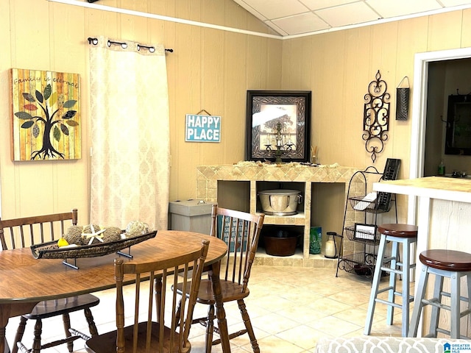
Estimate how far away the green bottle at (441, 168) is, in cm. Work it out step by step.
Edge pixels: (441, 161), (441, 175)
True size ≈ 17.3 cm
Apparent size = 175 − 161 = 14 px
Focal length ≈ 510 px
Distance = focal length × true size / apparent size = 510 × 17.3 / 14 = 630.2 cm
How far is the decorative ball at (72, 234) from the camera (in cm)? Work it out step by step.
Edge pixels: (62, 236), (81, 236)
True size ≈ 9.2 cm
Apparent size = 81 − 62 = 19 px
Distance = focal length × true size / apparent size = 510 × 9.2 / 19 = 246.9 cm
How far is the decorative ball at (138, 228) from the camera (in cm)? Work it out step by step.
Edge pixels: (124, 231), (149, 226)
True size ≈ 13.0 cm
Apparent size = √((149 − 124)² + (231 − 226)²) = 25 px
Distance = focal length × true size / apparent size = 510 × 13.0 / 25 = 265.2 cm
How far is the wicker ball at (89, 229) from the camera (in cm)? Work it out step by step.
Edge pixels: (82, 229), (101, 228)
True size ≈ 9.4 cm
Apparent size = √((101 − 82)² + (229 − 228)²) = 19 px
Distance = focal length × true size / apparent size = 510 × 9.4 / 19 = 252.3 cm
